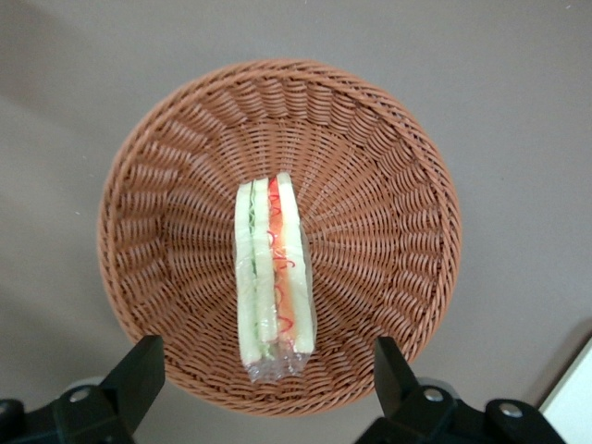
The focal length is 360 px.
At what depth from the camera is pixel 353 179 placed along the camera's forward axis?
12.69 inches

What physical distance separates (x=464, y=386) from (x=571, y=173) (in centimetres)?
23.2

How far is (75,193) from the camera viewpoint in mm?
335

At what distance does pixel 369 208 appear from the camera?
325 millimetres

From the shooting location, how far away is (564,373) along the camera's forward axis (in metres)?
0.363

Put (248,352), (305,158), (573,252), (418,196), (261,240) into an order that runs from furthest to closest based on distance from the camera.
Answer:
1. (573,252)
2. (305,158)
3. (418,196)
4. (261,240)
5. (248,352)

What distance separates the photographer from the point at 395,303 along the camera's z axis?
325mm

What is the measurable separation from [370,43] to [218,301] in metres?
0.272

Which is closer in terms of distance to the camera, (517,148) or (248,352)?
(248,352)

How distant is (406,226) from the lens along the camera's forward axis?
0.323 meters

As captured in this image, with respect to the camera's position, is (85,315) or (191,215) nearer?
(191,215)

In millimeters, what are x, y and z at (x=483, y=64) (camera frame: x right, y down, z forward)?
(168, -148, 323)

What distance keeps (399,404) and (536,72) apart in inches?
13.53

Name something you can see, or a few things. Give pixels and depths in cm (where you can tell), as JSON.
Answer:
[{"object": "clear-wrapped white-bread sandwich wedge", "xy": [272, 277]}, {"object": "round reddish-brown wicker basket", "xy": [157, 186], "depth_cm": 31.1}]

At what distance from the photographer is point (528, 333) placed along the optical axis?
0.358m

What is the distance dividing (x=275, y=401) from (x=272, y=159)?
8.30 inches

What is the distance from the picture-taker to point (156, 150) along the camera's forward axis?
0.290 meters

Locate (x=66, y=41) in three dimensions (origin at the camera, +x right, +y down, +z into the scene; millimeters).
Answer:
(-207, -165, 318)
